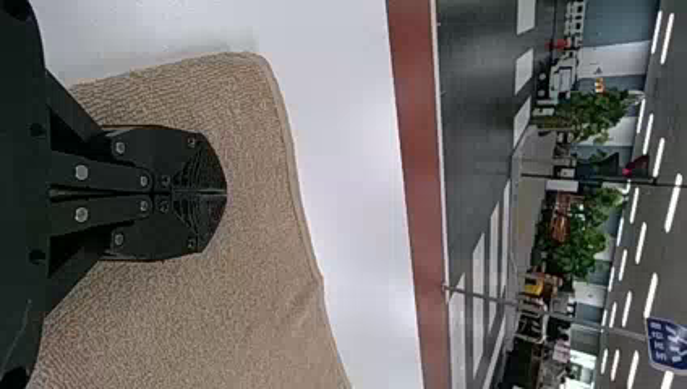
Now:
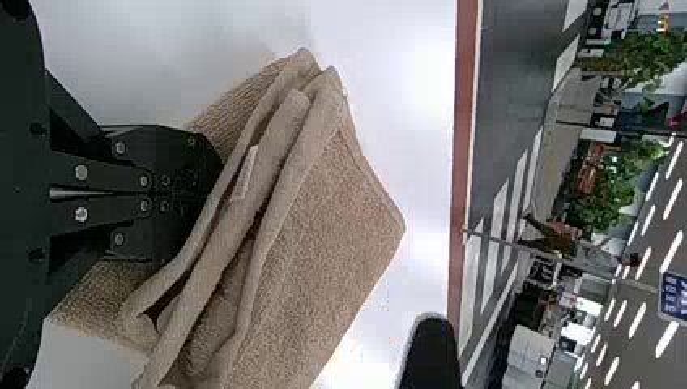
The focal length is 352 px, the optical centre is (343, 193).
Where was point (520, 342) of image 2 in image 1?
out of view
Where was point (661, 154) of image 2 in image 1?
[622, 200]
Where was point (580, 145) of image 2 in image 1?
[548, 195]
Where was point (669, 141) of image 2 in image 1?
[627, 188]
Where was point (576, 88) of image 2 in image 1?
[535, 143]
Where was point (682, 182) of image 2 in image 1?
[646, 225]
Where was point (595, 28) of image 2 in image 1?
[543, 90]
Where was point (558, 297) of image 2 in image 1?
[550, 351]
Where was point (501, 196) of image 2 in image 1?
[479, 250]
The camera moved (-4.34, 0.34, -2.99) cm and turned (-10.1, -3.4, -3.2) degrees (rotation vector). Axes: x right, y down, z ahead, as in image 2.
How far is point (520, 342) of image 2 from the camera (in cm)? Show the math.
In image 1: out of view, so can't triangulate
Estimated depth ≈ 760.4 cm
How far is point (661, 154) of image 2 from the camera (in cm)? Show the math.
In image 1: (622, 200)
Lens distortion: small
Without the rotation = (622, 200) rotated by (10.1, 3.4, 3.2) degrees = (661, 154)
Parallax in x = 661 - 661 = 0 px, too small to triangulate
Estimated depth ≈ 1062.6 cm
